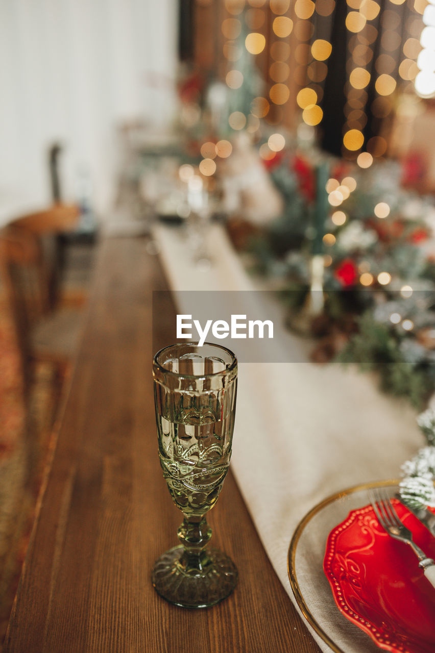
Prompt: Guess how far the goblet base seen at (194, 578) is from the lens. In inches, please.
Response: 22.3

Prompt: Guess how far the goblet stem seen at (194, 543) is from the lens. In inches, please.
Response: 22.3

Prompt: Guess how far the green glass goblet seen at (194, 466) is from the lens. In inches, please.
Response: 21.1

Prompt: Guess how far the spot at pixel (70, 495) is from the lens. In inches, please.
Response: 26.1

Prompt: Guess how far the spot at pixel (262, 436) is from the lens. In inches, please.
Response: 29.0

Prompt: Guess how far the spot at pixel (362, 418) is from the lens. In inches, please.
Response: 31.2

